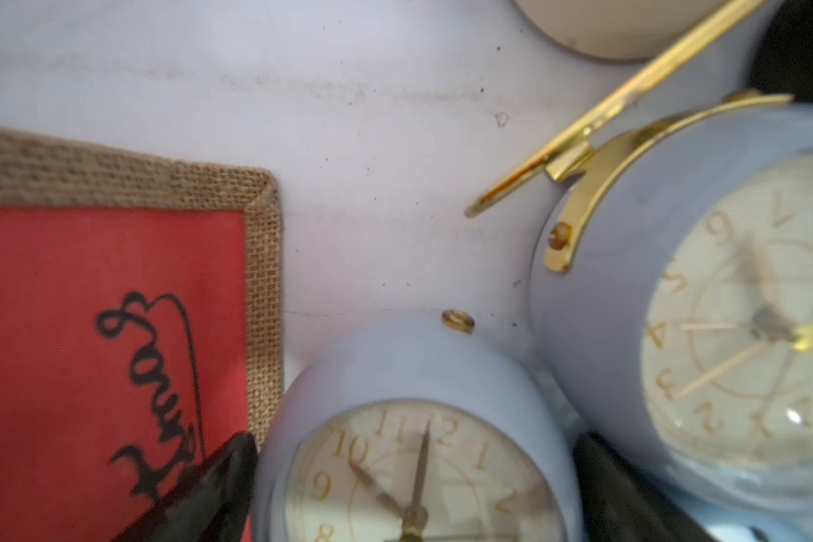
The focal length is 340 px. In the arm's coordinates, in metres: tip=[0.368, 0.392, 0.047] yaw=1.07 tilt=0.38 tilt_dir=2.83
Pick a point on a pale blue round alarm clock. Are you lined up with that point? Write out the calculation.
Pale blue round alarm clock: at (411, 496)
Going straight down, the gripper lands at: (414, 455)
Offset right in the picture: about 0.000 m
Offset up in the picture: about 0.000 m
Picture right, in the arm's axes = (cos(yaw), sin(yaw)) = (cos(1.07), sin(1.07)) = (0.480, 0.877)
Picture up, in the arm's axes = (-sin(yaw), cos(yaw)) = (-0.877, 0.480)
Move = offset right * picture right + offset up * picture up = 0.000 * (0.480, 0.877) + 0.000 * (-0.877, 0.480) = (0.000, 0.000) m
New position = tip + move = (0.368, 0.392) + (0.000, 0.000) = (0.368, 0.392) m
Length of the move = sqrt(0.000^2 + 0.000^2) = 0.000 m
Lined up (within 0.02 m)? 0.000 < 0.02, so yes
